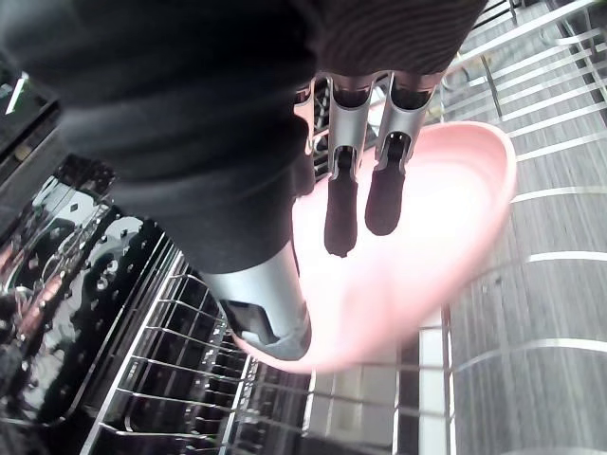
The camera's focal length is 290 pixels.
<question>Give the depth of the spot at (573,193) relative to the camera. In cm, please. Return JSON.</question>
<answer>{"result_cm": 17.6}</answer>
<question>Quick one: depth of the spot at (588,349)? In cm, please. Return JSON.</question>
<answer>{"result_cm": 13.3}</answer>
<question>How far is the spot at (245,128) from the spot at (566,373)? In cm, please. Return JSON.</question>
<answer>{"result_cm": 18.1}</answer>
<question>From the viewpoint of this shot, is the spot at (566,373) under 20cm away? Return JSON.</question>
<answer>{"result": true}</answer>
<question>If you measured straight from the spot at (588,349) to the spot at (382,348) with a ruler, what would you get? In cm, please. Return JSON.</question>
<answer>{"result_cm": 10.5}</answer>
